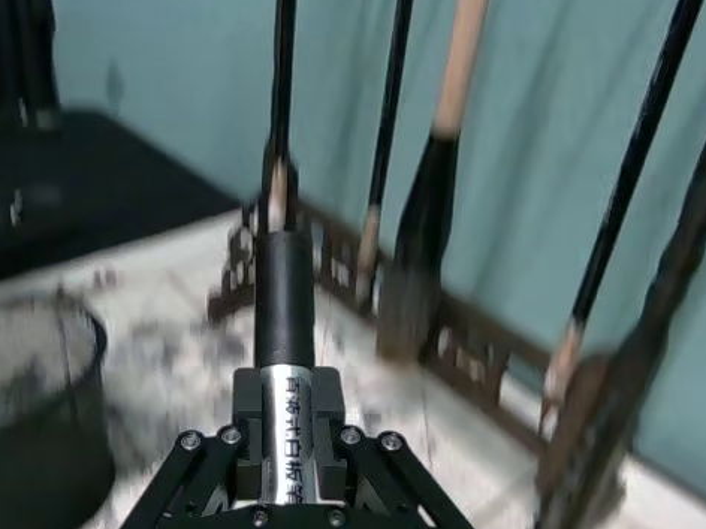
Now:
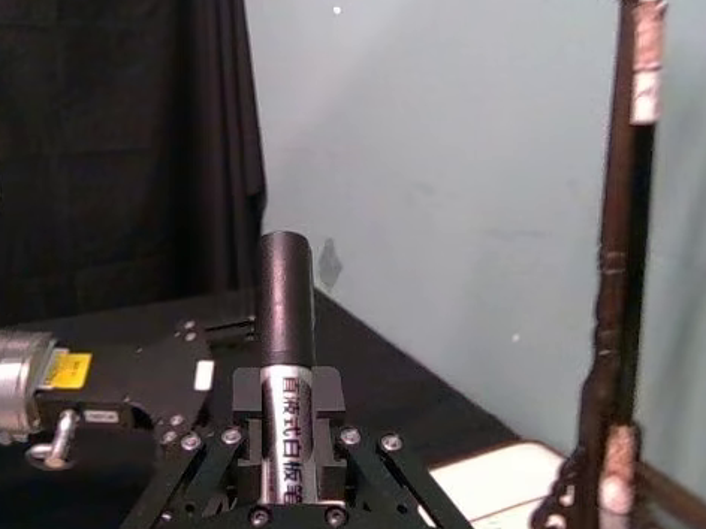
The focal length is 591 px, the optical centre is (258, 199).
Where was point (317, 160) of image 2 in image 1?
out of view
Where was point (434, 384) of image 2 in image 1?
[196, 177]
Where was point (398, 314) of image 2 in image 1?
[170, 123]
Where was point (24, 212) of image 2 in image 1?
out of view
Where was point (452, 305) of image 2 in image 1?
[209, 110]
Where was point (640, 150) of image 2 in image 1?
out of view
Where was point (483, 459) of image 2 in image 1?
[223, 223]
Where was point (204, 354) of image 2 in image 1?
out of view
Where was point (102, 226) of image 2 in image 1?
out of view
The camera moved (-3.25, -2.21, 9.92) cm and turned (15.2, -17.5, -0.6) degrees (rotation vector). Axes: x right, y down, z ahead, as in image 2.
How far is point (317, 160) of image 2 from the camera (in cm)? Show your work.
Same point in image 1: out of view, so can't triangulate
Estimated depth: about 77.3 cm
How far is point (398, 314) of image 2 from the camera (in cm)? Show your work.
Same point in image 1: (170, 123)
Lens distortion: small
Corrected for the turn = (170, 123) rotated by (-15.2, 17.5, 0.6) degrees = (353, 282)
Shift in x = 353 - 398 = -45 px
Pixels from centre = 353 - 258 = 95 px
Depth = (focal length * move right - pixels from centre * move ahead) / shift = (591 * (-3.25) - 95 * 9.92) / (-45) = (-1920.75 - 942.4) / (-45) = -2863.15 / (-45) = 63.6 cm
